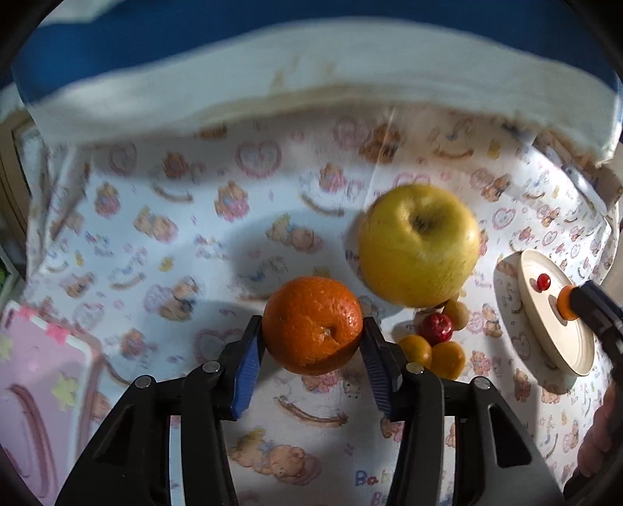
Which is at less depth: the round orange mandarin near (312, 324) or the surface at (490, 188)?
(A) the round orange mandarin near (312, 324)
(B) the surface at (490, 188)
(A)
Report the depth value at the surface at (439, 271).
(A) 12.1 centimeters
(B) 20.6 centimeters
(A)
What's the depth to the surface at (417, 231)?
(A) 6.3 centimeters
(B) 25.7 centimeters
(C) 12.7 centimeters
(C)
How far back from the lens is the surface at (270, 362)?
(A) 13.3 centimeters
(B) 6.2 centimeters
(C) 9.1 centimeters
(A)
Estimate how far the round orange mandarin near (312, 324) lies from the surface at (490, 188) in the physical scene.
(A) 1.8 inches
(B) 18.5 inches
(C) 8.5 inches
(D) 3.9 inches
(C)
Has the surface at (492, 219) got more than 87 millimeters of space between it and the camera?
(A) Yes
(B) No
(A)
